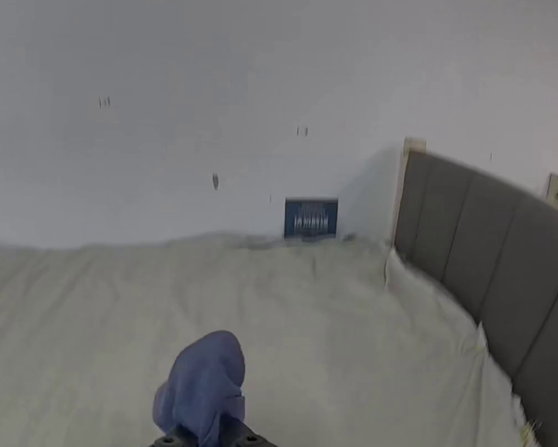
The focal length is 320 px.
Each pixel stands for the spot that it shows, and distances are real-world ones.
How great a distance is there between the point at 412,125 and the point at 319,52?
378 millimetres

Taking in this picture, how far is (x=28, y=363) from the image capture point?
403 mm

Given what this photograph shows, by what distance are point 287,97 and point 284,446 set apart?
90.6cm

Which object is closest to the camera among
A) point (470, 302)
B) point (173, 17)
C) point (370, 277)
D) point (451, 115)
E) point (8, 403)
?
point (8, 403)

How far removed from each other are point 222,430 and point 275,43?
101.3 cm

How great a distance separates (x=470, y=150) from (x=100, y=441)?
52.85 inches

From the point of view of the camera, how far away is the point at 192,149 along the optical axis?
963 mm

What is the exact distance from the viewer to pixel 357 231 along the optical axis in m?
1.11

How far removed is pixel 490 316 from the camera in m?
0.51

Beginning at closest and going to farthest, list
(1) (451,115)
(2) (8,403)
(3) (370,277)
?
(2) (8,403) < (3) (370,277) < (1) (451,115)

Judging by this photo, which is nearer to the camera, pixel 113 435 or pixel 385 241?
pixel 113 435

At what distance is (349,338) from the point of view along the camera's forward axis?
53.9 centimetres

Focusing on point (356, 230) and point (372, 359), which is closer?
point (372, 359)

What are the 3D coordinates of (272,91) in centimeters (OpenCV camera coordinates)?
(-0.8, -40.5, 93.5)

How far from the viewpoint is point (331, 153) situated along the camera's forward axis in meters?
1.02

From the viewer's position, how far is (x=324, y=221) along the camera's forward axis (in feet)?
3.56

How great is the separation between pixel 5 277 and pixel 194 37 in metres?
0.93

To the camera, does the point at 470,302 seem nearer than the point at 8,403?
No

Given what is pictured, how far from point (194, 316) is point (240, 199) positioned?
517 millimetres

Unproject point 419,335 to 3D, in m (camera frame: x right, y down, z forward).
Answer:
(0.273, 0.195, 0.542)

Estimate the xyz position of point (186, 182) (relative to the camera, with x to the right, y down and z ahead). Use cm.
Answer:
(-29.3, -13.8, 99.2)

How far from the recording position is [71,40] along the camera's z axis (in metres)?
0.78

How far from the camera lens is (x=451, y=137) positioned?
1.04 metres
